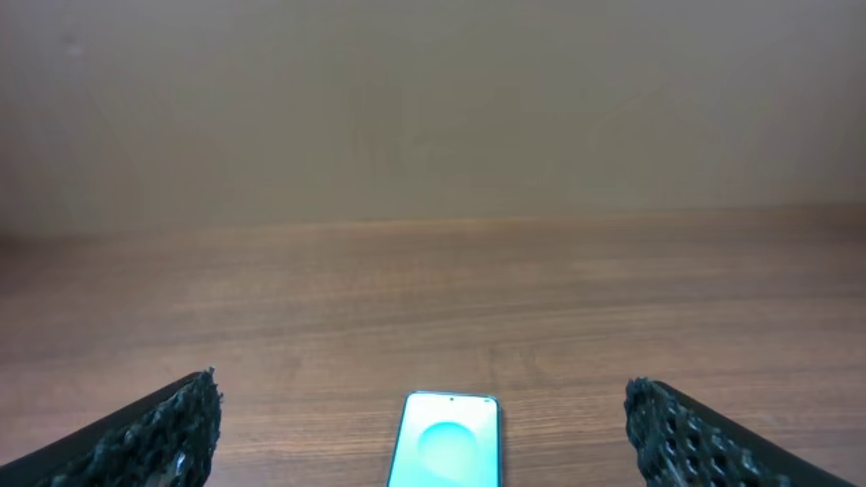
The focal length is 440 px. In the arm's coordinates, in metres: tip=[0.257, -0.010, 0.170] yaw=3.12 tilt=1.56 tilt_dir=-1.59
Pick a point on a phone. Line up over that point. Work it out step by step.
Phone: at (449, 434)
Spot straight below the gripper: below the image
Gap right in the image ~ 0.006 m
Gap up in the image ~ 0.139 m
Image right, in the arm's axes = (cos(yaw), sin(yaw)) = (cos(3.12), sin(3.12)) = (-1.000, 0.022)
Image up, in the arm's axes = (-sin(yaw), cos(yaw)) = (-0.022, -1.000)
Move = gap right * image right + gap up * image up = 0.006 * (-1.000, 0.022) + 0.139 * (-0.022, -1.000) = (-0.009, -0.139) m
Goal = tip + move = (0.257, -0.010) + (-0.009, -0.139) = (0.248, -0.149) m
Distance to move = sqrt((-0.009)**2 + (-0.139)**2) = 0.139 m
Already lined up (within 0.02 m)? 0.139 >= 0.02, so no
